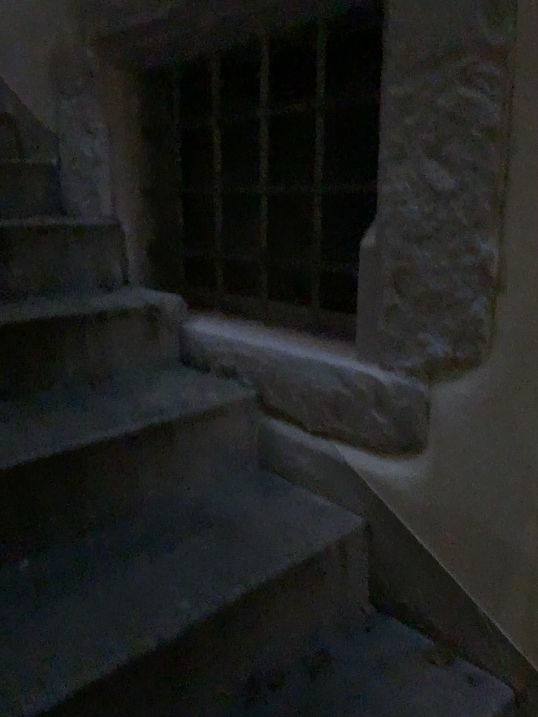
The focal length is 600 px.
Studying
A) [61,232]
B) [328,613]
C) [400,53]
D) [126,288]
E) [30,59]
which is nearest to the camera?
[400,53]

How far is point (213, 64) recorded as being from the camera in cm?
155

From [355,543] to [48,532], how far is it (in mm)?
571

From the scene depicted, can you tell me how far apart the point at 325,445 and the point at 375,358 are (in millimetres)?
222

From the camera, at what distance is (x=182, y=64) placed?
5.28ft

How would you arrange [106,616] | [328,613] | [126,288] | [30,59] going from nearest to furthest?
[106,616]
[328,613]
[126,288]
[30,59]

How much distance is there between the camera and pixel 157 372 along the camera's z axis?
1427mm

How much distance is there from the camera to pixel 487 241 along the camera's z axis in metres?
0.91

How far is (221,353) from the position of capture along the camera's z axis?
1437 millimetres

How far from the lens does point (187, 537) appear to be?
109cm

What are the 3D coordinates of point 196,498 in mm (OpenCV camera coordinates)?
(-145, 299, 1222)

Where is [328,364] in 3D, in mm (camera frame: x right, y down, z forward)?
(118, 27, 1186)

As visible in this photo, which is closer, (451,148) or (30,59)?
(451,148)

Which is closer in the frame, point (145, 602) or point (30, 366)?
point (145, 602)

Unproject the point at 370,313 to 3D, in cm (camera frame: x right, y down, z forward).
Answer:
(19, -7, 113)

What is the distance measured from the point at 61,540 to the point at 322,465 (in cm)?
51

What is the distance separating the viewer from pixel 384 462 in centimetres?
113

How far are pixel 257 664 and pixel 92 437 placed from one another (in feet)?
1.59

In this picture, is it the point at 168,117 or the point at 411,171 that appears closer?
the point at 411,171

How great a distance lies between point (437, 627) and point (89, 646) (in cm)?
61

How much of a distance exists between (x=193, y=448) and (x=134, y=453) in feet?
0.45

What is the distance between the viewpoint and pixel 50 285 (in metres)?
1.62

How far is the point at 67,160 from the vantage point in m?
1.88
